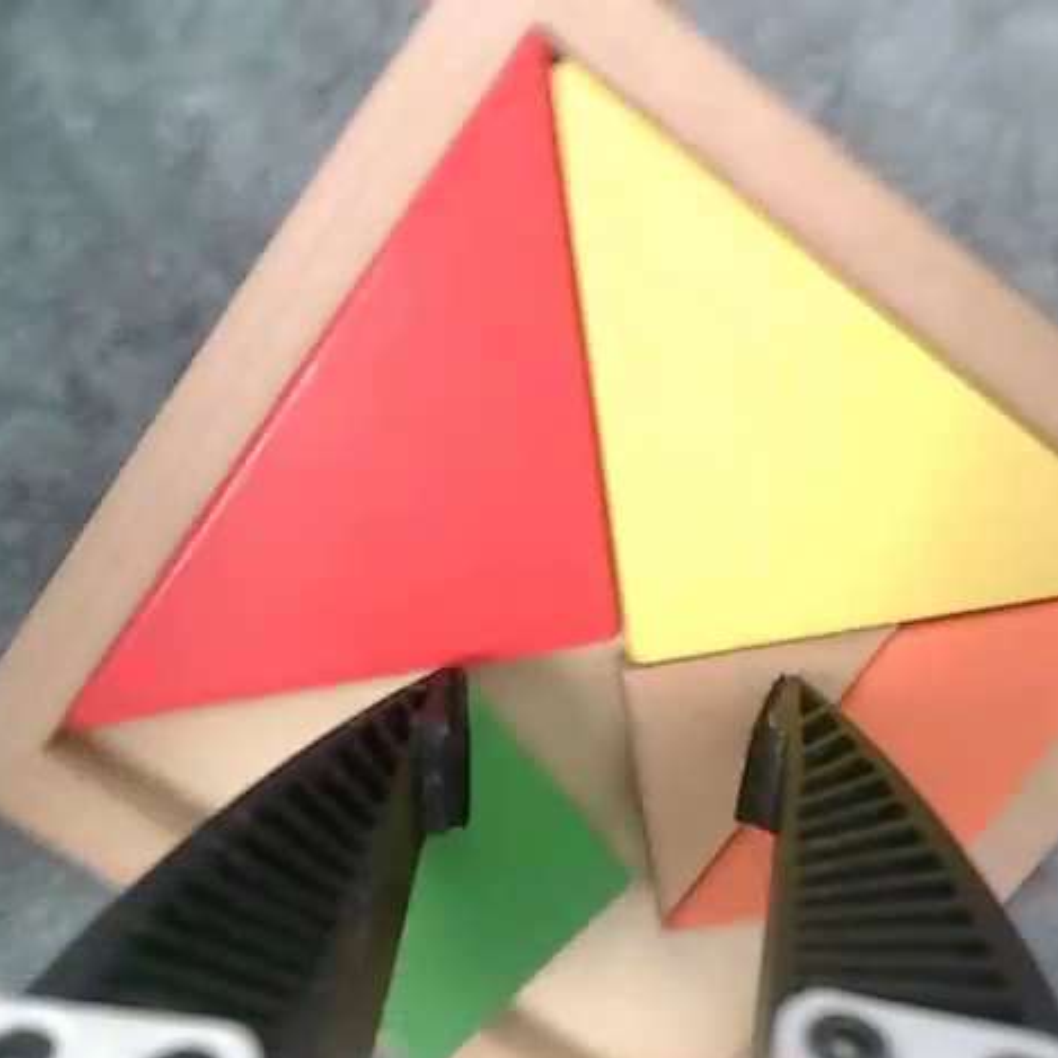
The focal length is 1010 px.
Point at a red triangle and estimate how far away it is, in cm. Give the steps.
Pixel: (409, 519)
Edge pixels: (299, 378), (613, 590)
Size in pixels = sqrt((613 - 299)^2 + (590 - 378)^2) = 379 px
True size: about 4.4 cm
Depth = focal length * true size / size in pixels = 1010 * 4.4 / 379 = 11.7 cm
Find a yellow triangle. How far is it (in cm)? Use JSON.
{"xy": [815, 483], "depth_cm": 12.0}
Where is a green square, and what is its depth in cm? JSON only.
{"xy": [508, 885], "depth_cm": 13.3}
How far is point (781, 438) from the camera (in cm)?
11.9
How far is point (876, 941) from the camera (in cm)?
8.6
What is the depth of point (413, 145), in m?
0.112
